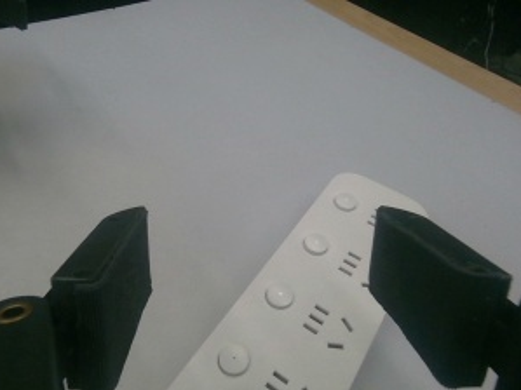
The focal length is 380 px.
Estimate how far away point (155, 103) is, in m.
0.370
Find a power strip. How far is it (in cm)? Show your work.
Pixel: (295, 314)
Endpoints: (252, 283), (359, 367)
Size in pixels = sqrt((359 - 252)^2 + (367 - 283)^2) = 136 px
Physical size ≈ 6.5 cm
Distance from the camera = focal length * physical size / size in pixels = 380 * 6.5 / 136 = 18.2 cm
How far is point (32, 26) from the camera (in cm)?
46.8
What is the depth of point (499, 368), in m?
0.067
